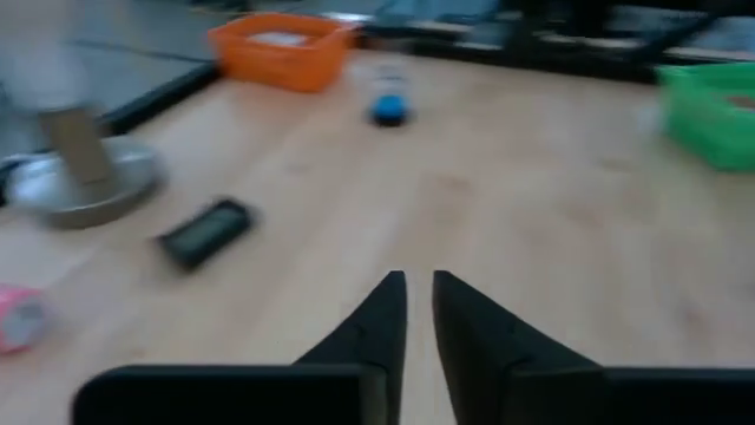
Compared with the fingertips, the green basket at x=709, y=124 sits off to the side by 0.280 metres to the right.
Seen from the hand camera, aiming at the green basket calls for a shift up.
